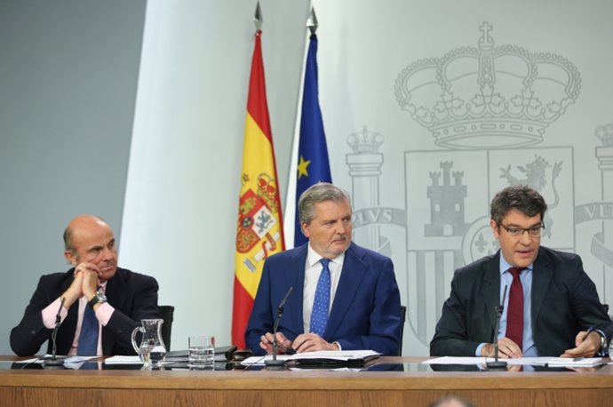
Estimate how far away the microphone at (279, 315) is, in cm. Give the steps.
Opposite edges: (290, 286), (275, 369)
True size across the view ≈ 29.2 cm
Size in the image = √((290 - 275)² + (369 - 286)²) = 84 px
Focal length ≈ 1470 px
Distance = focal length × true size / size in the image = 1470 × 29.2 / 84 = 511.0 cm
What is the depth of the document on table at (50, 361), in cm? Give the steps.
Opposite edges: (24, 359), (98, 359)
True size across the view ≈ 28.9 cm
Size in the image = 98 - 24 = 74 px
Distance = focal length × true size / size in the image = 1470 × 28.9 / 74 = 574.1 cm
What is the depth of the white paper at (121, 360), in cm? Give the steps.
Opposite edges: (104, 360), (141, 360)
True size across the view ≈ 14.2 cm
Size in the image = 141 - 104 = 37 px
Distance = focal length × true size / size in the image = 1470 × 14.2 / 37 = 564.2 cm
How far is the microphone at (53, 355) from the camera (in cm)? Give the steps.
Opposite edges: (65, 298), (44, 364)
True size across the view ≈ 25.9 cm
Size in the image = √((65 - 44)² + (364 - 298)²) = 69 px
Distance = focal length × true size / size in the image = 1470 × 25.9 / 69 = 551.8 cm
